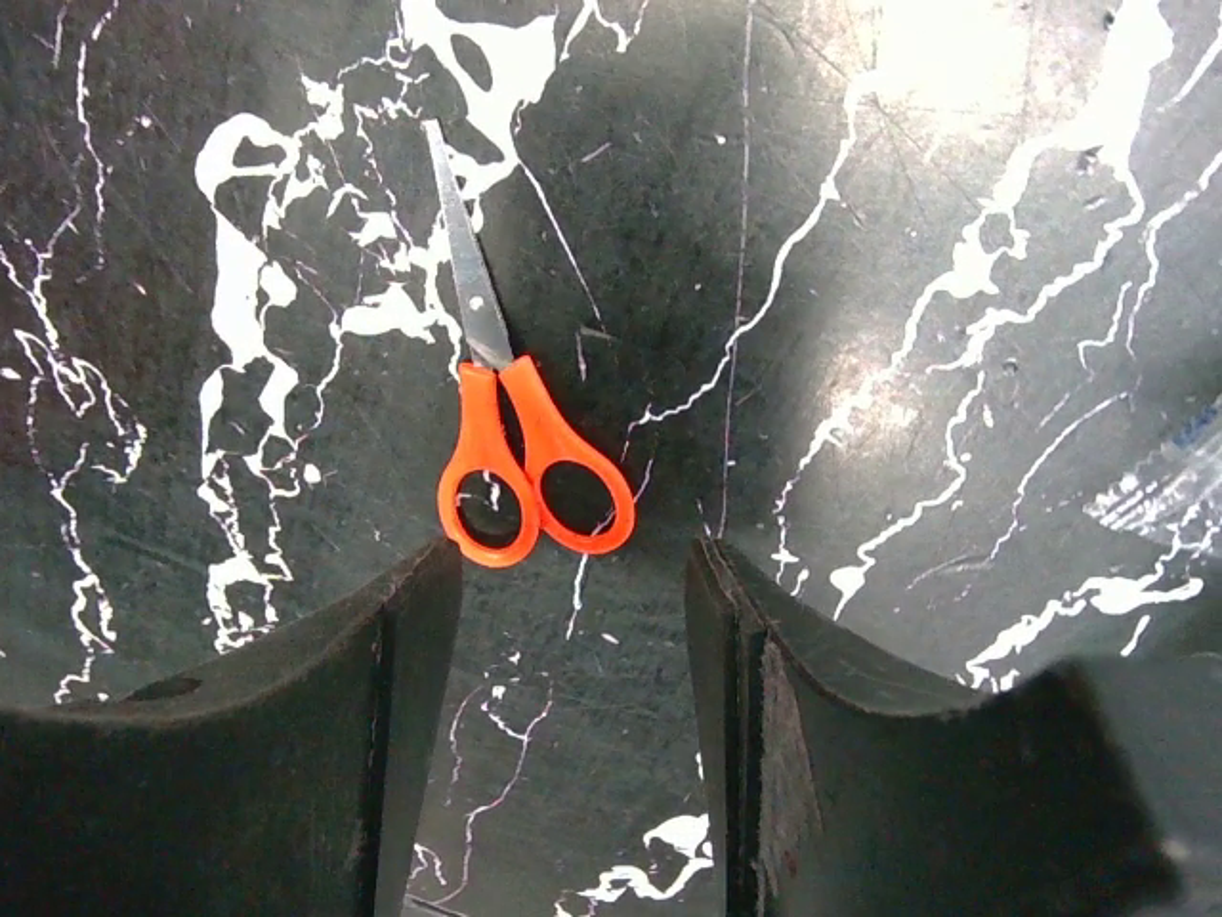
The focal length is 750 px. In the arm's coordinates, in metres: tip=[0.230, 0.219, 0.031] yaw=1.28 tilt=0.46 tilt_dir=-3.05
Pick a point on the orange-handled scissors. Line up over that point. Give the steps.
Orange-handled scissors: at (482, 449)
Going straight down, the gripper lands at: (587, 507)
Gap right in the picture ≈ -0.022 m
Gap up in the picture ≈ 0.013 m
Picture right, in the arm's axes = (cos(yaw), sin(yaw)) = (cos(1.28), sin(1.28)) = (0.287, 0.958)
Picture up, in the arm's axes = (-sin(yaw), cos(yaw)) = (-0.958, 0.287)
Move = gap right × picture right + gap up × picture up = -0.022 × (0.287, 0.958) + 0.013 × (-0.958, 0.287) = (-0.019, -0.017) m
Target = tip + move = (0.230, 0.219) + (-0.019, -0.017) = (0.211, 0.202) m
Distance to move = √((-0.019)² + (-0.017)²) = 0.025 m
Lined up already (within 0.02 m)? 0.025 ≥ 0.02, so no
